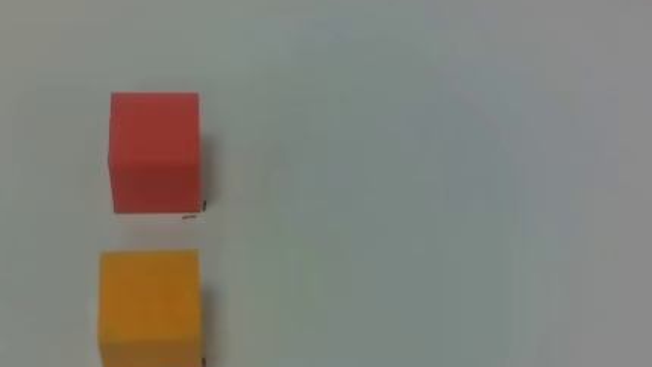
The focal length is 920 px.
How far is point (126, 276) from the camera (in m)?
0.37
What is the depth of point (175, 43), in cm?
50.8
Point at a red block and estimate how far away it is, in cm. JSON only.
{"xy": [155, 126], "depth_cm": 41.9}
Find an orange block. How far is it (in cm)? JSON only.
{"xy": [150, 341], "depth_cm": 36.0}
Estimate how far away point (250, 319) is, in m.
0.41
